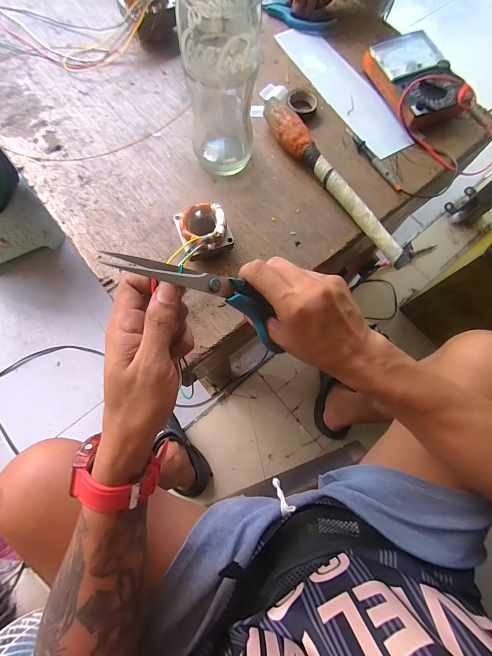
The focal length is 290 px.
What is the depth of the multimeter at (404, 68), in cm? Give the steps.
Opposite edges: (386, 40), (445, 120)
True size parallel to the image plane ≈ 15.1 cm
Size in the image = √((445 − 386)² + (120 − 40)²) = 99 px
Depth = focal length × true size ÷ size in the image = 290 × 15.1 ÷ 99 = 44.2 cm
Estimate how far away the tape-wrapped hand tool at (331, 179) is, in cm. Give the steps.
Opposite edges: (265, 100), (403, 266)
True size parallel to the image plane ≈ 28.9 cm
Size in the image = √((403 − 265)² + (266 − 100)²) = 216 px
Depth = focal length × true size ÷ size in the image = 290 × 28.9 ÷ 216 = 38.8 cm
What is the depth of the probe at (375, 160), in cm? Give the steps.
Opposite edges: (348, 130), (402, 191)
True size parallel to the image plane ≈ 11.6 cm
Size in the image = √((402 − 348)² + (191 − 130)²) = 81 px
Depth = focal length × true size ÷ size in the image = 290 × 11.6 ÷ 81 = 41.5 cm
